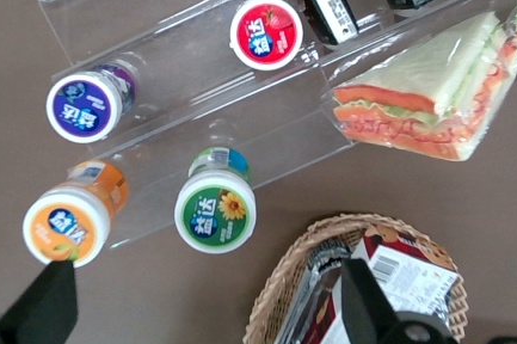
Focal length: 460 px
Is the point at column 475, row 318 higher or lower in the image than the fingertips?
Lower.

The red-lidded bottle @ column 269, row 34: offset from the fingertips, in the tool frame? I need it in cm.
right 2.9, up 8.2, forward 20.5

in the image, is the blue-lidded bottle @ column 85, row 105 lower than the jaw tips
Nope.

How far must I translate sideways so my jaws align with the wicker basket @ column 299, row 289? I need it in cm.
right 7.1

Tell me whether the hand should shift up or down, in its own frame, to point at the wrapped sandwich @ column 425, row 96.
up

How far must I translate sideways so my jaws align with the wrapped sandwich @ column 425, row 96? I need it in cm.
right 11.9

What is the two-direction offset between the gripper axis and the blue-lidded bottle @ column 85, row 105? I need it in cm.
left 11.2, up 2.7

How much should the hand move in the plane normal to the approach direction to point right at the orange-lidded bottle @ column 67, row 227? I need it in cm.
left 10.8, down 4.7

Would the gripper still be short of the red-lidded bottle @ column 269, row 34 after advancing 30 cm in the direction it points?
Nope.

